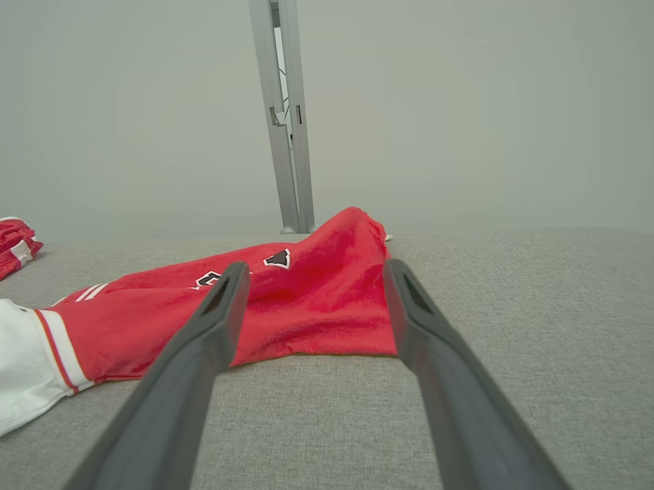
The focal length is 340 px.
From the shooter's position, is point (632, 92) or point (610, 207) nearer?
point (632, 92)

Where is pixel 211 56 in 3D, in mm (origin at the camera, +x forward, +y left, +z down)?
(611, 216, -355)

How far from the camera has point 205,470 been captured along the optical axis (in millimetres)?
189

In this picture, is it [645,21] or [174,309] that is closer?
[174,309]

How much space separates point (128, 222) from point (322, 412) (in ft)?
2.569

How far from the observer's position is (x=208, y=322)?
0.270 ft

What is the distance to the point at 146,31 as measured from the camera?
59.7 cm

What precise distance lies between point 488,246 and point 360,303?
192 millimetres

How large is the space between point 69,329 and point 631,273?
50.9 cm

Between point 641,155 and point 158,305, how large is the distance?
2.726ft

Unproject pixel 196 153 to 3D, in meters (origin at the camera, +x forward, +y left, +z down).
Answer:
(0.704, 0.280, -0.197)

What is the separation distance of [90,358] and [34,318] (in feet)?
0.224

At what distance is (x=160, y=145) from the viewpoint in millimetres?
703

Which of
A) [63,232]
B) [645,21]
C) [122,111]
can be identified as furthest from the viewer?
[63,232]

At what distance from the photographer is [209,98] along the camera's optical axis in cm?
64.8

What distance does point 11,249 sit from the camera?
413mm

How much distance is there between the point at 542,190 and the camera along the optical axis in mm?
680

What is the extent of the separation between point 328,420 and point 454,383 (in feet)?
0.549

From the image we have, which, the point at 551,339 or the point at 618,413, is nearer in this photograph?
the point at 618,413

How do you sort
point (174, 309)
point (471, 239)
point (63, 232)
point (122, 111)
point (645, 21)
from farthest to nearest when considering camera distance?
point (63, 232) > point (122, 111) > point (645, 21) > point (471, 239) > point (174, 309)

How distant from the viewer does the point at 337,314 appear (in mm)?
270

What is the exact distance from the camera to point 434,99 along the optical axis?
2.034 feet

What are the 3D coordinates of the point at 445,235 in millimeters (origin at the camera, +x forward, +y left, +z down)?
(435, -148, -11)
